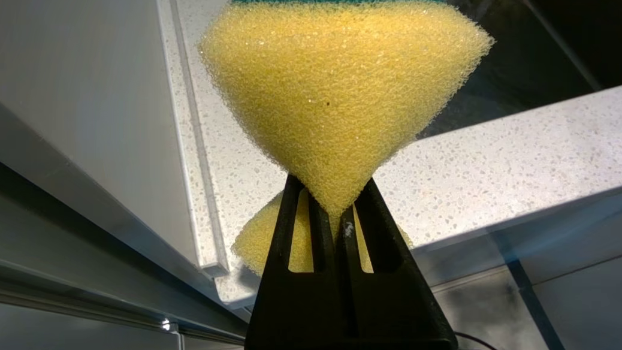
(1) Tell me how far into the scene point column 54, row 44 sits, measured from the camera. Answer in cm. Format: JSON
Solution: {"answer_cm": 14.2}
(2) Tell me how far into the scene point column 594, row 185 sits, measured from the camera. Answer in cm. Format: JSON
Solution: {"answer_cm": 36.9}
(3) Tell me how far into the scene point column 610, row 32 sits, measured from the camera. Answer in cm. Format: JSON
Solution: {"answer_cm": 64.6}
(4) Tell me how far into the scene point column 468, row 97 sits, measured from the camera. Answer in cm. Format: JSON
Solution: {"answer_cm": 68.1}
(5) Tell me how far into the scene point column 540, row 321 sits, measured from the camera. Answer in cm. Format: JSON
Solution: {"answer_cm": 108.8}
